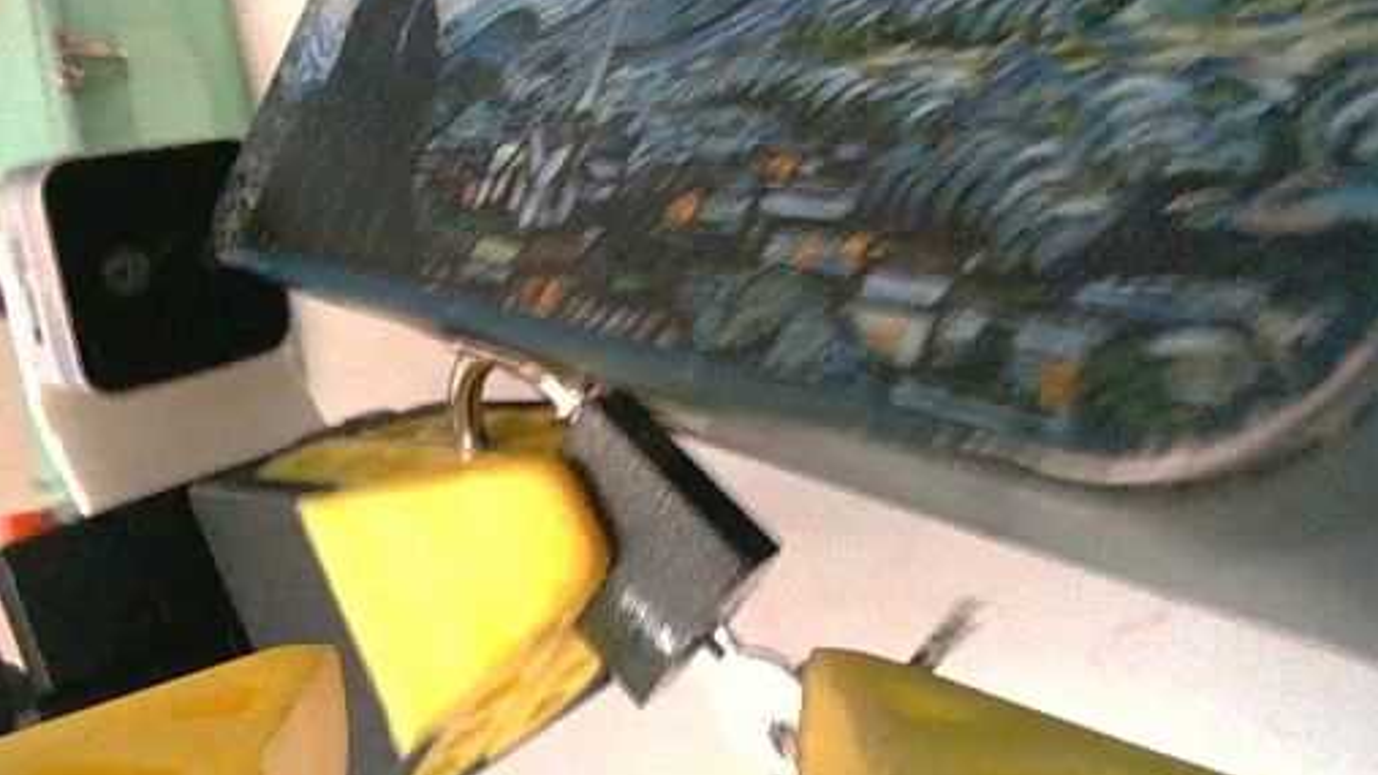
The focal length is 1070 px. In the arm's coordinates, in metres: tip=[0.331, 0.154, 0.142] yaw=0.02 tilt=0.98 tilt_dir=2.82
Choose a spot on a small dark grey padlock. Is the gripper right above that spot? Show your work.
Small dark grey padlock: at (661, 531)
Where the gripper would land: (1246, 445)
Gap right in the picture ≈ -0.021 m
Gap up in the picture ≈ 0.002 m
Picture right, in the arm's axes = (cos(yaw), sin(yaw)) = (cos(0.02), sin(0.02)) = (1.000, 0.020)
Picture up, in the arm's axes = (-sin(yaw), cos(yaw)) = (-0.020, 1.000)
Move = gap right × picture right + gap up × picture up = -0.021 × (1.000, 0.020) + 0.002 × (-0.020, 1.000) = (-0.021, 0.002) m
New position = tip + move = (0.331, 0.154) + (-0.021, 0.002) = (0.310, 0.156) m
Distance to move = √((-0.021)² + 0.002²) = 0.021 m
Lined up (within 0.02 m)? 0.021 ≥ 0.02, so no
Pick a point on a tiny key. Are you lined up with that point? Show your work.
Tiny key: at (759, 689)
Where the gripper would land: (1246, 445)
Gap right in the picture ≈ -0.011 m
Gap up in the picture ≈ -0.017 m
Picture right, in the arm's axes = (cos(yaw), sin(yaw)) = (cos(0.02), sin(0.02)) = (1.000, 0.020)
Picture up, in the arm's axes = (-sin(yaw), cos(yaw)) = (-0.020, 1.000)
Move = gap right × picture right + gap up × picture up = -0.011 × (1.000, 0.020) + (-0.017) × (-0.020, 1.000) = (-0.011, -0.017) m
New position = tip + move = (0.331, 0.154) + (-0.011, -0.017) = (0.320, 0.137) m
Distance to move = √((-0.011)² + (-0.017)²) = 0.02025 m
Lined up (within 0.02 m)? 0.02025 ≥ 0.02, so no
